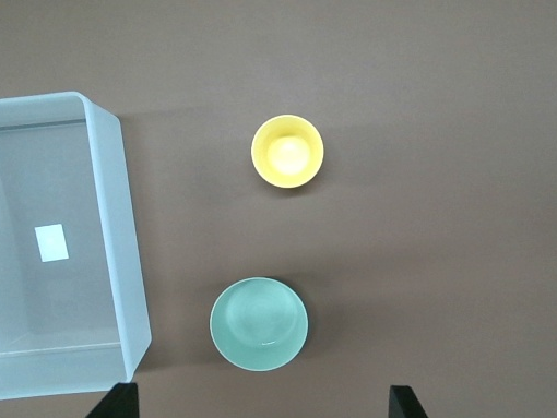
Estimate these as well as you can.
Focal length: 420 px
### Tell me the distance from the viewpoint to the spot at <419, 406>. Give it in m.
0.126m

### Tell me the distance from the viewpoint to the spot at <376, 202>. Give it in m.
0.543m

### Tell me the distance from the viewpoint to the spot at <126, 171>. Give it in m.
0.538m

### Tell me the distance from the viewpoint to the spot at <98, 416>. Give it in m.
0.122m

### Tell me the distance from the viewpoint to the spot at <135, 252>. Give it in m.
0.538m

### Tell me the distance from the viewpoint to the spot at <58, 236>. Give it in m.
0.544m

